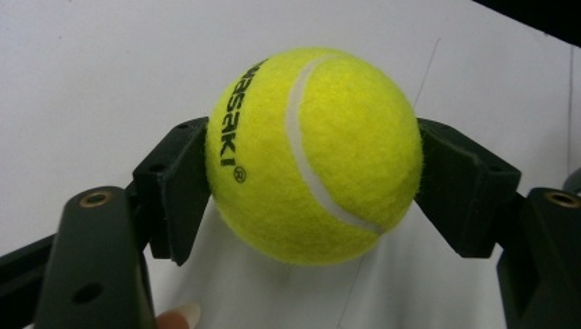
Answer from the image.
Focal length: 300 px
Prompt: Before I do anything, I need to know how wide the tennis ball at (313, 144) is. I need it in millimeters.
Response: 61 mm

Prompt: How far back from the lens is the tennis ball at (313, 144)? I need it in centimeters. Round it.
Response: 7 cm

